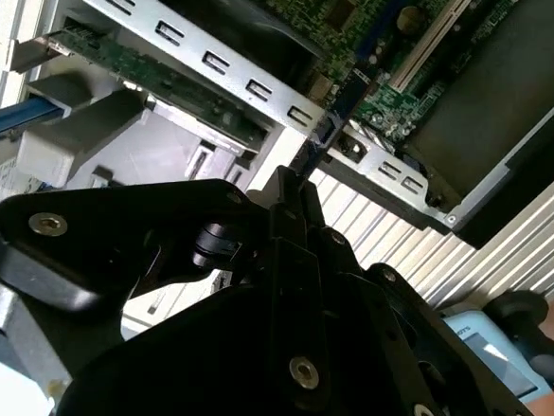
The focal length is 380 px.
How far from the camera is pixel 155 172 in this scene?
1.194 ft

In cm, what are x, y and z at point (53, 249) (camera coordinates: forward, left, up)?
(6.8, 4.1, -0.8)

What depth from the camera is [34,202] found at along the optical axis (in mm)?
75

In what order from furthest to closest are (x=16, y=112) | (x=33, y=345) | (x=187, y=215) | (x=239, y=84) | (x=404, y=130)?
1. (x=404, y=130)
2. (x=16, y=112)
3. (x=239, y=84)
4. (x=187, y=215)
5. (x=33, y=345)

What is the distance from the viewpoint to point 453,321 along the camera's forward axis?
16.73 inches

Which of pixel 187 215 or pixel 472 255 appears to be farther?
pixel 472 255

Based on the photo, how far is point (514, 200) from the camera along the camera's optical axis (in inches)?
7.73

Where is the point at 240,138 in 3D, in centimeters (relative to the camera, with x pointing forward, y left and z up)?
(27.6, 2.7, 5.1)

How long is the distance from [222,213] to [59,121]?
191 millimetres

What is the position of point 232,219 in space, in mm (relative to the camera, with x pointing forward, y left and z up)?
(106, 13, -3)

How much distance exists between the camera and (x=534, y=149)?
0.185m

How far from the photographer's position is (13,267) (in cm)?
6.6

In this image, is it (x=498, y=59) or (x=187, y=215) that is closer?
(x=187, y=215)

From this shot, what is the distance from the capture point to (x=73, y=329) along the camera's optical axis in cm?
6.6

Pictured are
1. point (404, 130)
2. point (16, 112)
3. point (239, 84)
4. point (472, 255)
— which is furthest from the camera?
point (472, 255)

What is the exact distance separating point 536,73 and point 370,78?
173 mm

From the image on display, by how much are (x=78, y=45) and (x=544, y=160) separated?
0.287 m

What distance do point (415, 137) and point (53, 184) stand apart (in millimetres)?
287

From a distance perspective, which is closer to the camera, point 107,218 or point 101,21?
point 107,218

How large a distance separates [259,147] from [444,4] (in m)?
0.184

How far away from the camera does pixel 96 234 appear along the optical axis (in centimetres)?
7.6

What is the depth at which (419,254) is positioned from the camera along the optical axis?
0.417 metres
